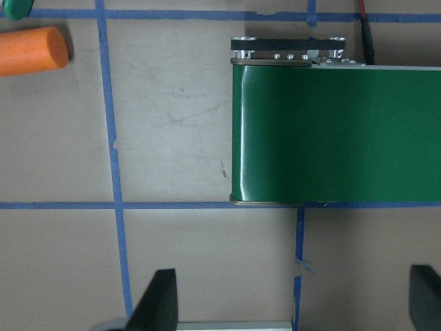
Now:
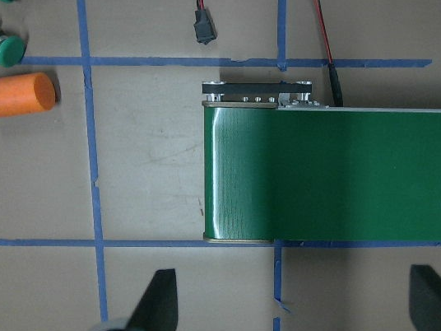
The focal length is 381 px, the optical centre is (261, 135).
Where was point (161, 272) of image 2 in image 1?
on the gripper
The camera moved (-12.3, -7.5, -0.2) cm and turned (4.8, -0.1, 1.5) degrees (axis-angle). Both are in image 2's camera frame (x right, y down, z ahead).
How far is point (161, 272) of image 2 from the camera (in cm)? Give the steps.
In image 1: it moves with the camera, so can't triangulate
Estimated depth ≈ 14.2 cm
